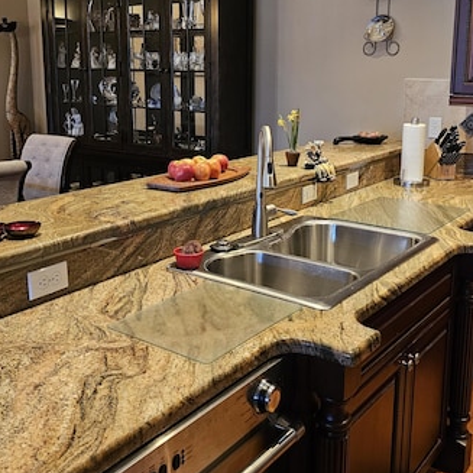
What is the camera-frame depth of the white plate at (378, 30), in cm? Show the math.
Opposite edges: (365, 29), (395, 29)
Actual size across the view ≈ 17.2 cm
Size in the image = 395 − 365 = 30 px
Focal length ≈ 610 px
Depth = focal length × actual size / size in the image = 610 × 17.2 / 30 = 349.7 cm
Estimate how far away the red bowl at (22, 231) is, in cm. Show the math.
Opposite edges: (4, 229), (40, 227)
Actual size across the view ≈ 9.1 cm
Size in the image = √((40 − 4)² + (229 − 227)²) = 36 px
Depth = focal length × actual size / size in the image = 610 × 9.1 / 36 = 154.2 cm
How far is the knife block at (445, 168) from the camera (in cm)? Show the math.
Opposite edges: (432, 141), (432, 178)
Actual size across the view ≈ 20.2 cm
Size in the image = 178 − 141 = 37 px
Depth = focal length × actual size / size in the image = 610 × 20.2 / 37 = 333.0 cm
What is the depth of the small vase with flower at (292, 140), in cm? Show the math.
Opposite edges: (292, 109), (291, 167)
Actual size across the view ≈ 26.3 cm
Size in the image = √((292 − 291)² + (167 − 109)²) = 58 px
Depth = focal length × actual size / size in the image = 610 × 26.3 / 58 = 276.6 cm
